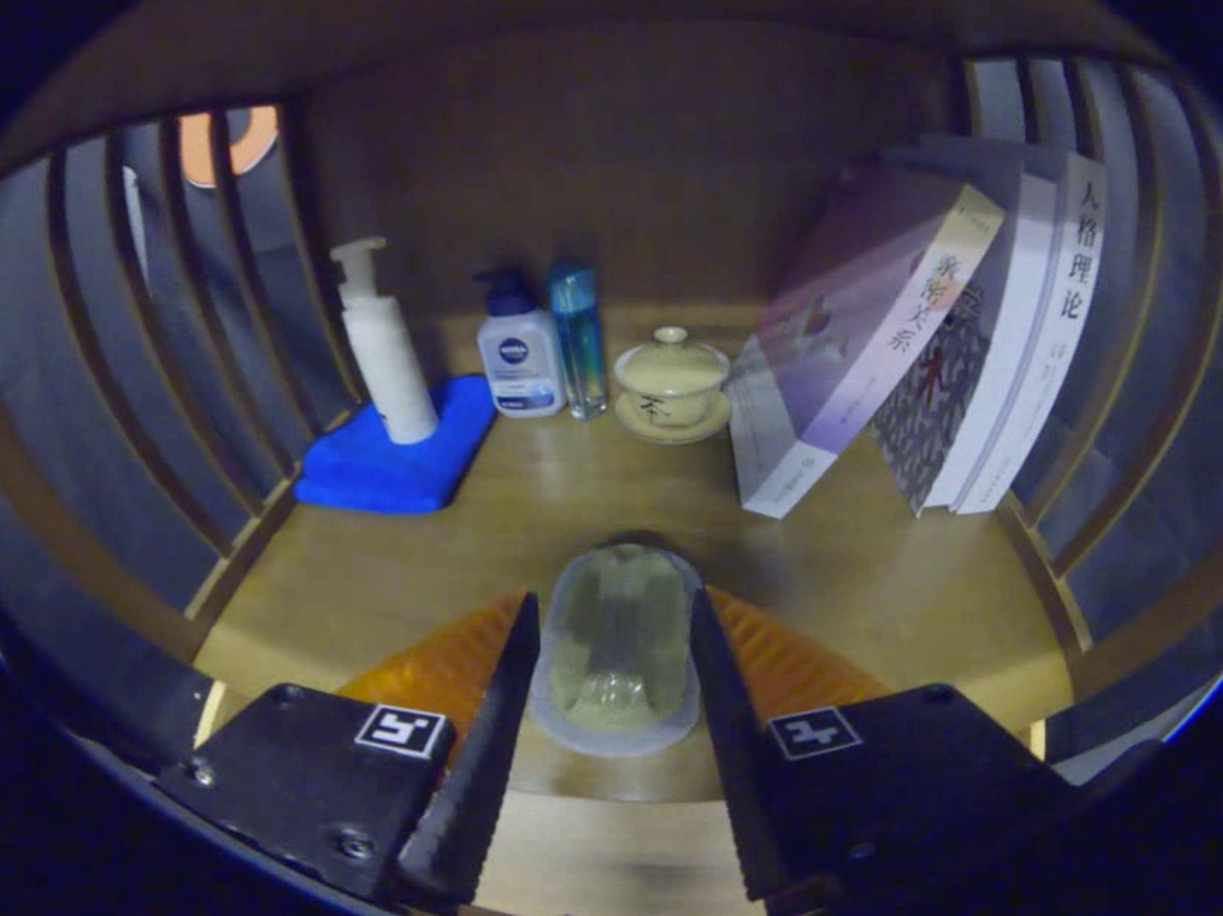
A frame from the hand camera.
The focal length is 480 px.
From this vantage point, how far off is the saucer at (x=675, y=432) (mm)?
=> Depth: 332 millimeters.
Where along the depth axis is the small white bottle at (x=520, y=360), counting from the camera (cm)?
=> Maybe 35.3 centimeters.
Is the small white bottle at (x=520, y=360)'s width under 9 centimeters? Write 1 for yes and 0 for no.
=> 1
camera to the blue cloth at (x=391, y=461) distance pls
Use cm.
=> 31.2 centimeters from the camera.
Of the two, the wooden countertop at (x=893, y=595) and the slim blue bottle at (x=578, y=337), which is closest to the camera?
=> The wooden countertop.
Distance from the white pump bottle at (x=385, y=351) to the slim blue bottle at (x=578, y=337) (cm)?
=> I'd say 14.8 centimeters.
